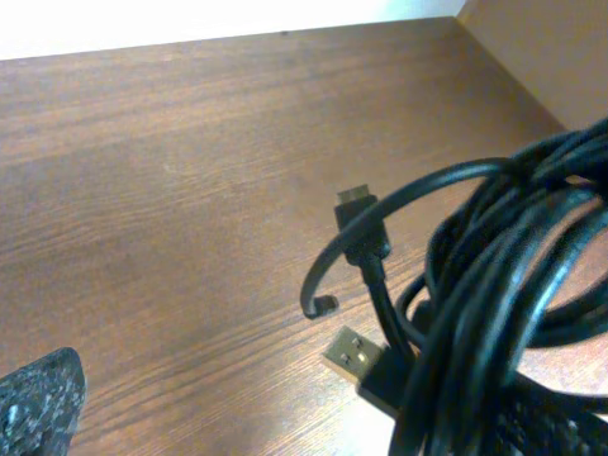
[request] How much distance separates the camera from the surface at (x=137, y=356)?
[reply] It's about 329 mm away.
[request] how far apart the surface at (x=465, y=365) and the surface at (x=538, y=398)
[reply] approx 14 mm
[request] How much more remote from the camera is the surface at (x=250, y=100) than the surface at (x=105, y=165)?
[reply] The surface at (x=250, y=100) is 119 mm farther back.
[request] How far does the surface at (x=540, y=41) lie from the point of view of this shot?
[reply] 760 mm, roughly.
[request] When you look at this picture and think about how far things are from the camera, which would you say is nearer, the surface at (x=215, y=77) or the surface at (x=465, y=365)?
[reply] That's the surface at (x=465, y=365).
[request] Camera distance of the surface at (x=538, y=398)?
[reply] 75 mm from the camera.
